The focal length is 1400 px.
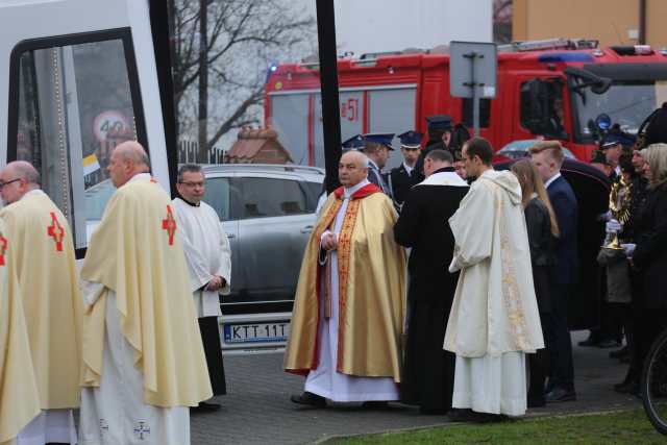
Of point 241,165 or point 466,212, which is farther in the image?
point 241,165

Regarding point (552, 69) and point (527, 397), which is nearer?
point (527, 397)

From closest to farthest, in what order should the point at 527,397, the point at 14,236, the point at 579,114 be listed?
the point at 14,236 → the point at 527,397 → the point at 579,114

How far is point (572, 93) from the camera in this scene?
69.3ft

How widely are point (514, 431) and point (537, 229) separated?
1.69 m

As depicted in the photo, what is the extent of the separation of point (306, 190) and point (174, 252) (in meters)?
3.30

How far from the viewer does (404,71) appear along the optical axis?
21875 millimetres

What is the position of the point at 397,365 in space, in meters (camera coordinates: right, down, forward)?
(0.47, 1.04, 10.16)

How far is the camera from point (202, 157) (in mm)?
10969

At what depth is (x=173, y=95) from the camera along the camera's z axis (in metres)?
10.3

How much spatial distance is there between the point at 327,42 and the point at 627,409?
11.5 feet

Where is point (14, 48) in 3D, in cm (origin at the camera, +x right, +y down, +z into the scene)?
(-224, -122, 982)

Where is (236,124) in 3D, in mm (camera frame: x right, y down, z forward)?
(-770, -774, 11039)

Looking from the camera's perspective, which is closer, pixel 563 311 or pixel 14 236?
pixel 14 236

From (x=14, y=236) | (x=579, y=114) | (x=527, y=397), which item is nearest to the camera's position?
(x=14, y=236)

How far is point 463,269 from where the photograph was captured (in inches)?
374

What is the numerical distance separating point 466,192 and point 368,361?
141cm

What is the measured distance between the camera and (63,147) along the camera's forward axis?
9852mm

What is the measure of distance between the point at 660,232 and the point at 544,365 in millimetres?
1321

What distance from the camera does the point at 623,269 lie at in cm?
1047

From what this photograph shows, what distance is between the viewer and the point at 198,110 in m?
10.8

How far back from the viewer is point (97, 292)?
8.20m

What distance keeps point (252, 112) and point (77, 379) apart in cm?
313
